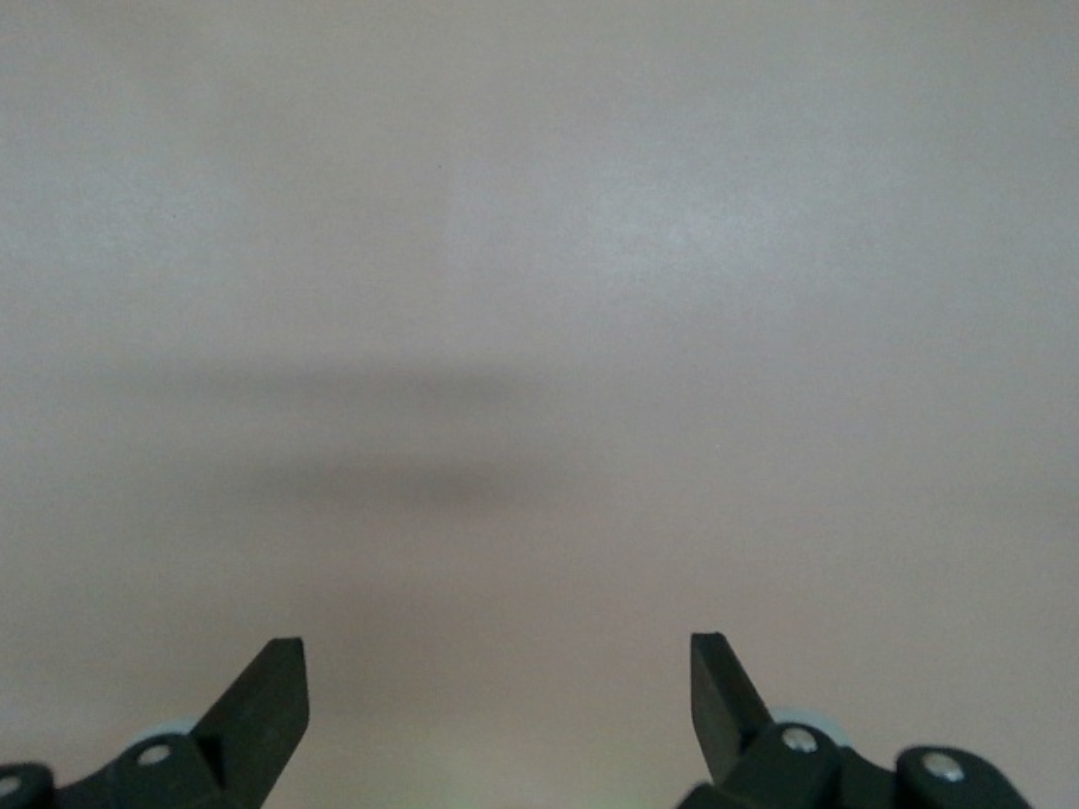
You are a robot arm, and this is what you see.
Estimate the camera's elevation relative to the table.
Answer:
23.2 in
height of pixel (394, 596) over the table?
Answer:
0.0 in
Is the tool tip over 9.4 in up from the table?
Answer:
yep
